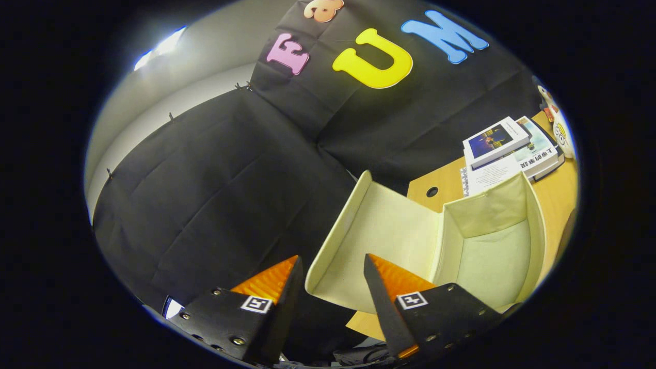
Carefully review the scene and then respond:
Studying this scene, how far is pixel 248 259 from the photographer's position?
57.5 centimetres

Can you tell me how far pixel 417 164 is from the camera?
0.778 meters

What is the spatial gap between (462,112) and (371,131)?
1.565ft

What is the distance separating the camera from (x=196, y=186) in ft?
1.929

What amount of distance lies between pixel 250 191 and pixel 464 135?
1.001m

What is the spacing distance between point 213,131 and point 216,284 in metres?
0.855

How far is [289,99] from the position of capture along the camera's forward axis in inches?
36.79

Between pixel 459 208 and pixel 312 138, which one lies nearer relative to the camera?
pixel 459 208

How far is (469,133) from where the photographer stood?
0.504 metres

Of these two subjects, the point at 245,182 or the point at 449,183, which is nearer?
the point at 449,183

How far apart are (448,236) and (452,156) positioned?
23.02 inches

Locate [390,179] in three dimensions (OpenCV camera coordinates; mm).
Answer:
(364, -37, 943)

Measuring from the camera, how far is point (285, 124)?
38.54 inches

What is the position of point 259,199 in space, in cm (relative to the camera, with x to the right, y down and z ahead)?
(-30.9, 7.8, 71.8)

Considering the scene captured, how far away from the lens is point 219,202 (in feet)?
2.033

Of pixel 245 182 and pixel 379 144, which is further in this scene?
pixel 379 144

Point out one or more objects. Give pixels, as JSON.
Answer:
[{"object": "storage box", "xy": [486, 241]}]

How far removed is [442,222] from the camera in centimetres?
25.5
